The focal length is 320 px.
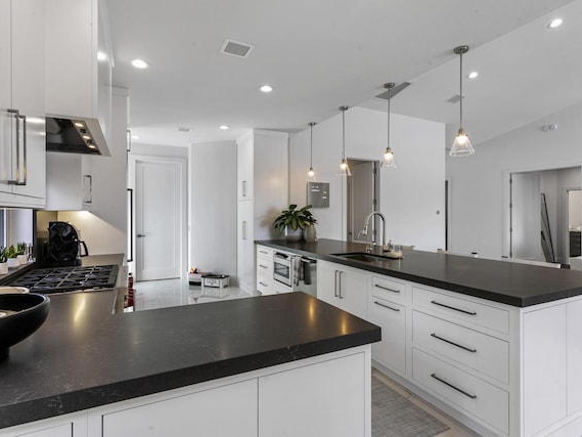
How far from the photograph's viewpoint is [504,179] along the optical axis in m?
7.16

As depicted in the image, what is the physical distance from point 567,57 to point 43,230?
6721 millimetres

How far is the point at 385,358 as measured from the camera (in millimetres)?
2359

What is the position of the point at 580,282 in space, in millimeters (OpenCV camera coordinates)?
(1612, 358, 1760)

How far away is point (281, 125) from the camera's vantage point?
15.2 feet

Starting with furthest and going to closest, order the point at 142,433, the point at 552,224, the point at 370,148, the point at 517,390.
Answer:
the point at 552,224 > the point at 370,148 > the point at 517,390 > the point at 142,433

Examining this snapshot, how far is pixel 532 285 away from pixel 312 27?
6.85ft

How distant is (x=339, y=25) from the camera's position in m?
2.16

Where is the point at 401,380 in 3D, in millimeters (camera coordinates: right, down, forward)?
(786, 1148, 2271)

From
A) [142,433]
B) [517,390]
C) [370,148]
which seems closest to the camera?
[142,433]

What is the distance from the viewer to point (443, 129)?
6205mm

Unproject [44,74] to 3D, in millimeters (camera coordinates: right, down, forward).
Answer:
(-993, -581, 1314)

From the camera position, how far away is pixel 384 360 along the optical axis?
7.77 ft

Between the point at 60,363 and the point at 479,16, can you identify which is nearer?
the point at 60,363

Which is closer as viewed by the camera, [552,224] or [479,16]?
[479,16]

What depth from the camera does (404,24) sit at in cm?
212

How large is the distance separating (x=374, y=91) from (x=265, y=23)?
1545mm

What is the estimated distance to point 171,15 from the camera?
6.80 feet

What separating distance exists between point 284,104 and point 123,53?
174cm

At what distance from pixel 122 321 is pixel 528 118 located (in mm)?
7975

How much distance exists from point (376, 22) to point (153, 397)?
7.73ft

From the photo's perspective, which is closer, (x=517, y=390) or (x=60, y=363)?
(x=60, y=363)

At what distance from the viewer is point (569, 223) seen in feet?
27.5
